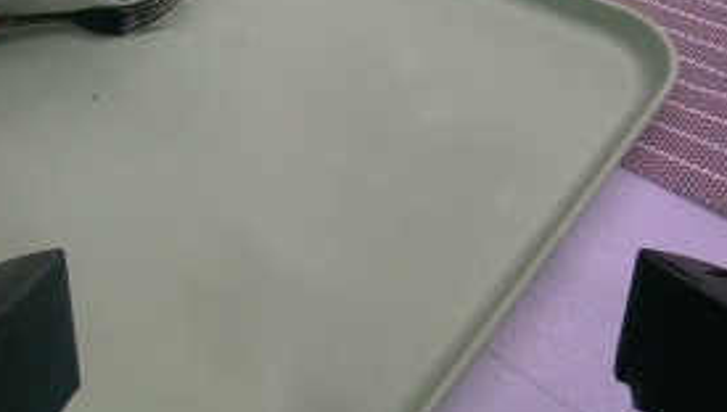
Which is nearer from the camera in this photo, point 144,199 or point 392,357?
point 392,357

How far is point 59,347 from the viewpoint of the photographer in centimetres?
8.0

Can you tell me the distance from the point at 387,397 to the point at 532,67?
149mm

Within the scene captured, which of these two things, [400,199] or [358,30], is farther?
[358,30]

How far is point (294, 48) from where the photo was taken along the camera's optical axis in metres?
0.262

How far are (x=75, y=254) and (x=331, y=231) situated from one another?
3.85 inches

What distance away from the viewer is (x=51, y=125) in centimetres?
24.4

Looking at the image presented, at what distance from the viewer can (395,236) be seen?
0.206 metres

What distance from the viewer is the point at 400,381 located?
176mm

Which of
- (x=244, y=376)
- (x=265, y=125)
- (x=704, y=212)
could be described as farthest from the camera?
(x=265, y=125)

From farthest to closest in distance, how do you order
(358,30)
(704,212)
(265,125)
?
(358,30), (265,125), (704,212)

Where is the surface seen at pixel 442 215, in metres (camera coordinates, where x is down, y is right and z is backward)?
(0.004, 0.028, -0.210)

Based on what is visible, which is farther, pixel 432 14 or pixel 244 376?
pixel 432 14

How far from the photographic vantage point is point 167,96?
0.250 m

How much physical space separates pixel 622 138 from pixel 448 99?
2.56 inches

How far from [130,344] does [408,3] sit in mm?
193

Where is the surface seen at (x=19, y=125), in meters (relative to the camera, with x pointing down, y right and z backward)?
(-0.037, -0.155, -0.244)

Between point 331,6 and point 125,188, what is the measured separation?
0.130 meters

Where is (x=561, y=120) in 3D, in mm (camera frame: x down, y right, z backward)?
(-32, 75, -232)

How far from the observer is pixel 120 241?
208mm

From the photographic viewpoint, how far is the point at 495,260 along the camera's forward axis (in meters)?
0.200

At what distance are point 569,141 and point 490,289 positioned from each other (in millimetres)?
70

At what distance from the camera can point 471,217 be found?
209 mm
